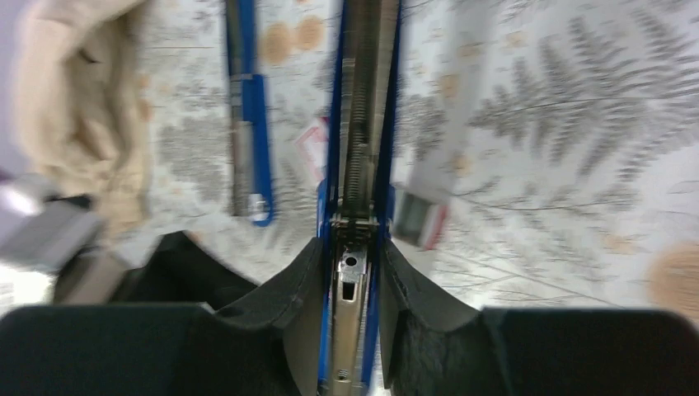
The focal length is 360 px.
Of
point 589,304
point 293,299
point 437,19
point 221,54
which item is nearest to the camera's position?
point 293,299

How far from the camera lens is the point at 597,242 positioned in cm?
22.5

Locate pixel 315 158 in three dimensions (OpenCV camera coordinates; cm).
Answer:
(-3.4, -3.9, 32.3)

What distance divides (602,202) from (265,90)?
29.9 cm

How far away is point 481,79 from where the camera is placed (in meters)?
0.251

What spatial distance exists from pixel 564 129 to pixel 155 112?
1.512 ft

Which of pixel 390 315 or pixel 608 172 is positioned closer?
pixel 390 315

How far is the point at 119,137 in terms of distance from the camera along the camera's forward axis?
1.518ft

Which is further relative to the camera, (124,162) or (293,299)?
(124,162)

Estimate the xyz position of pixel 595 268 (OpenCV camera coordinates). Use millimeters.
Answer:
(156, 43, 227)

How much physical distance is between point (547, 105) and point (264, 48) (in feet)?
0.861

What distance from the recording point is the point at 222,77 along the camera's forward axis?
386 mm

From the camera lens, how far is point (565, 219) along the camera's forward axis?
0.233 m

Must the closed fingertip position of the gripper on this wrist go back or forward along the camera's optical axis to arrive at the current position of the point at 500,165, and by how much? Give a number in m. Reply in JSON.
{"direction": "forward", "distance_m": 0.101}

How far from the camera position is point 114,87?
18.00 inches

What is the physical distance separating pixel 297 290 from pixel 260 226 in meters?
0.303

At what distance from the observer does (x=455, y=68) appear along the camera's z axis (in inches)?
10.21

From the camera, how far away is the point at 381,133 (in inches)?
4.69

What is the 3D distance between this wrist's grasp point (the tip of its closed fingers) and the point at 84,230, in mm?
128

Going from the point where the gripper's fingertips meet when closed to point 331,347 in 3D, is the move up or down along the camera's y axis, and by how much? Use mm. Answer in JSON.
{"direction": "down", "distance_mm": 38}

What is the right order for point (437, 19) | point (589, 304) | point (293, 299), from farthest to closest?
1. point (437, 19)
2. point (589, 304)
3. point (293, 299)

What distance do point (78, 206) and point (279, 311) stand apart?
15.5cm

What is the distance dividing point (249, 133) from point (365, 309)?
25.8cm

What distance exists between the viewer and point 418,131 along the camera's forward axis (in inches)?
10.98

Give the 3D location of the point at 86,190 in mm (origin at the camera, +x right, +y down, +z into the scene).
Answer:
(-347, -15, 460)

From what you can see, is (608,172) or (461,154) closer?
(608,172)

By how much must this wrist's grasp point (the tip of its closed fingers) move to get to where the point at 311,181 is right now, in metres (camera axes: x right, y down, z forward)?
(-0.039, -0.038, 0.189)
